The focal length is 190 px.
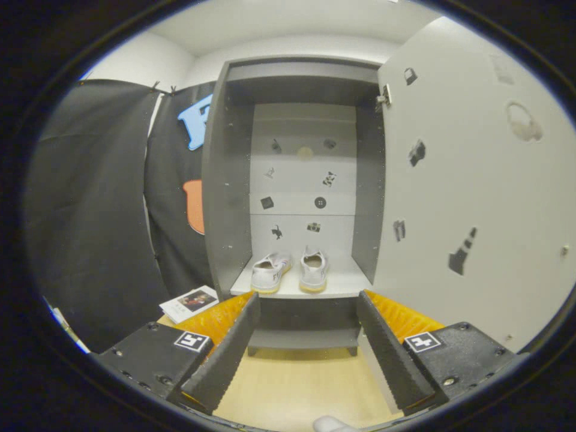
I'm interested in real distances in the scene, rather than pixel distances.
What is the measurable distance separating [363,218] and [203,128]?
943mm

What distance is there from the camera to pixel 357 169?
1.911 feet

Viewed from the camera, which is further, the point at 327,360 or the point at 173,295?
the point at 173,295

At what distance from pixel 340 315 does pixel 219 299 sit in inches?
16.24

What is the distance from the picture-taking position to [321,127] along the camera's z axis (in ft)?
1.939

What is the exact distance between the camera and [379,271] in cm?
38.7

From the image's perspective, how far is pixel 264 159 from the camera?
0.616 metres

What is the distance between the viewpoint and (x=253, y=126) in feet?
1.965

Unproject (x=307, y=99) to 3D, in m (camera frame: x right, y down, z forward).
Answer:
(0.053, -0.438, 0.523)

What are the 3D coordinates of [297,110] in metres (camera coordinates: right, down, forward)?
(0.025, -0.422, 0.580)

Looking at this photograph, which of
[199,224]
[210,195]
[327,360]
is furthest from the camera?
[199,224]

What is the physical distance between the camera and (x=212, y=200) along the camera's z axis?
1.218 feet

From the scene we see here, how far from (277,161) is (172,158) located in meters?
0.687

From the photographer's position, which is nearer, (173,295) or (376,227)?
(376,227)

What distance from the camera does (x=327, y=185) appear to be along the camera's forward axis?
617 millimetres

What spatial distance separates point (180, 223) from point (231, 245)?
613 mm

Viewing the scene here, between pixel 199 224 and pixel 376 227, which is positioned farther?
pixel 199 224

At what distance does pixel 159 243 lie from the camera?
0.917 meters

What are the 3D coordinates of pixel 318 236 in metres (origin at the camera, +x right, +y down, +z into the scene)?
(0.103, 0.077, 0.640)

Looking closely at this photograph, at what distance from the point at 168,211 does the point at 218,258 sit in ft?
2.408

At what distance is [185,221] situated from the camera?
903mm

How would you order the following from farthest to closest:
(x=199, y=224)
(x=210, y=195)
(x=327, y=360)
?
(x=199, y=224), (x=327, y=360), (x=210, y=195)

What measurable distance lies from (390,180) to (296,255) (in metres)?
0.416
